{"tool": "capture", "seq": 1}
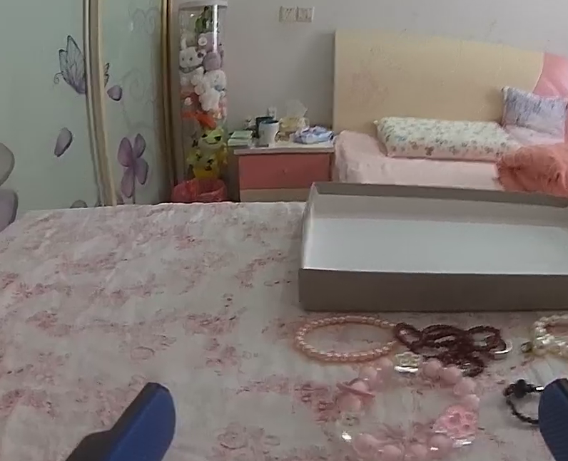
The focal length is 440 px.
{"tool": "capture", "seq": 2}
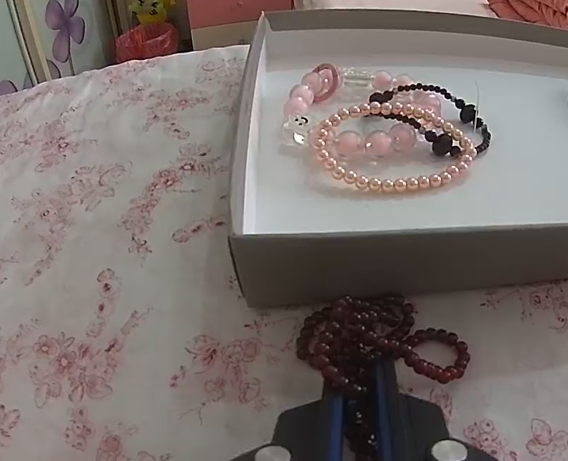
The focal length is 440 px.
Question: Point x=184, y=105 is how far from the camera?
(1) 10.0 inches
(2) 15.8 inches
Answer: 1

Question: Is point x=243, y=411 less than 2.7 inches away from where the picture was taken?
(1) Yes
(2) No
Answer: 2

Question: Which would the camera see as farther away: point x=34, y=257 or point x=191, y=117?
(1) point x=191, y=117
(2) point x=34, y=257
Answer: 1

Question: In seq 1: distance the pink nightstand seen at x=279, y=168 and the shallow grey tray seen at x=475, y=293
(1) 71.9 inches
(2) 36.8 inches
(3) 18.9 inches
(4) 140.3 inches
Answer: 1

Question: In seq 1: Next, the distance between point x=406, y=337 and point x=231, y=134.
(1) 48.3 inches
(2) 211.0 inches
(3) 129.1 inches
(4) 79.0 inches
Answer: 4

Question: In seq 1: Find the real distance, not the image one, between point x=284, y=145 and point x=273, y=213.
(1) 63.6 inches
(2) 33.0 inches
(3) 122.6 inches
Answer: 1

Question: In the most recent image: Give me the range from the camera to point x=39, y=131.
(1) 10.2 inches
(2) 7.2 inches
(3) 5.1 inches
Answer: 1

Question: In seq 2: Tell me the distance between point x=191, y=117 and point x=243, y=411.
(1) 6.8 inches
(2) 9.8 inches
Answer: 1

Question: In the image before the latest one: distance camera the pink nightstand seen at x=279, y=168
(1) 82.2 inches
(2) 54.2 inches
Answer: 1

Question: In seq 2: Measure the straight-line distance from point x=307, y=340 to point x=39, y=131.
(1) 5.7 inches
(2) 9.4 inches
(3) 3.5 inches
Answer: 2

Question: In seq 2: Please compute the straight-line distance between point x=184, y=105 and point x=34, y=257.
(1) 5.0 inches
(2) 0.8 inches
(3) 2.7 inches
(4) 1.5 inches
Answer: 1

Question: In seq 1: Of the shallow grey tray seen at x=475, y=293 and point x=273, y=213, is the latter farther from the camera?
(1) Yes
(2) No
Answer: 1

